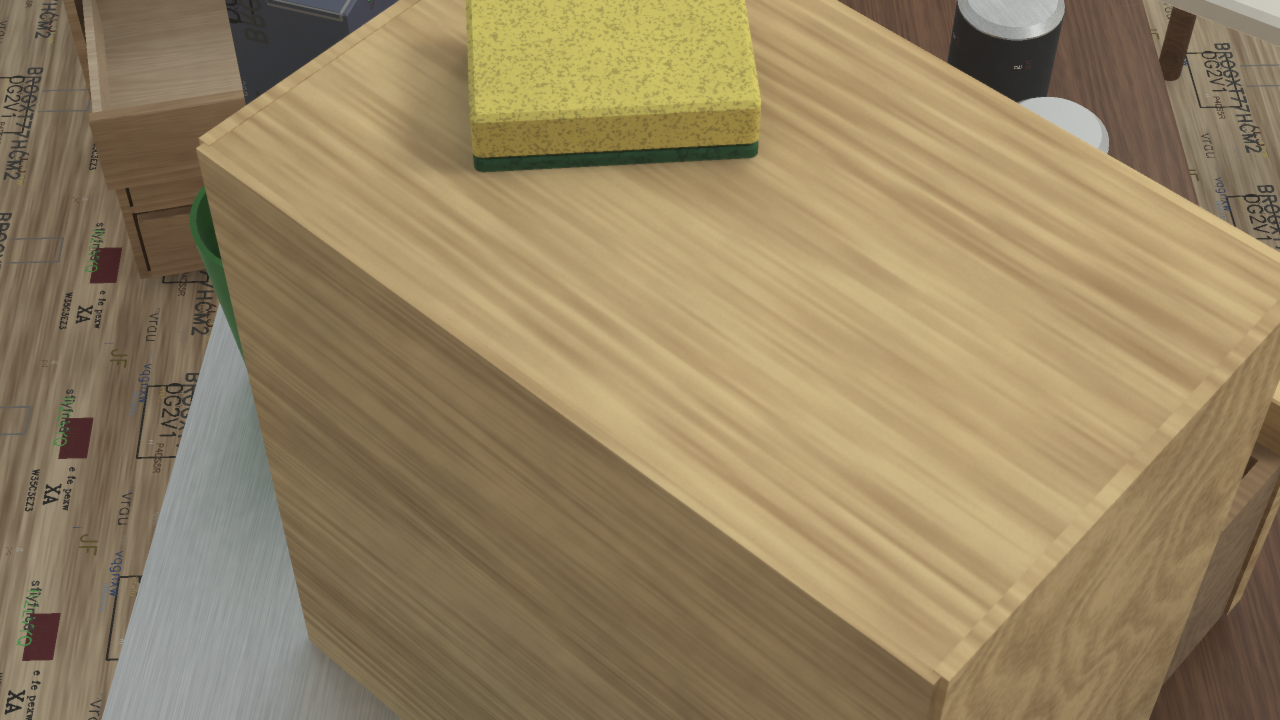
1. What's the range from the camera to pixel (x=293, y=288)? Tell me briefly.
Seen from the camera, pixel (x=293, y=288) lies at a depth of 72.1 centimeters.
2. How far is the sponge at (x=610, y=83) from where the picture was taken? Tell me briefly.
The camera sees the sponge at (x=610, y=83) at a depth of 68.9 centimeters.
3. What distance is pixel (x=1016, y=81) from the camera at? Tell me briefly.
In camera coordinates, pixel (x=1016, y=81) has a depth of 104.0 centimeters.
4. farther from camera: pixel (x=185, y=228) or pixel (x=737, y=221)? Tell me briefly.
Ranking pixel (x=185, y=228) and pixel (x=737, y=221) by depth, the farther comes out as pixel (x=185, y=228).
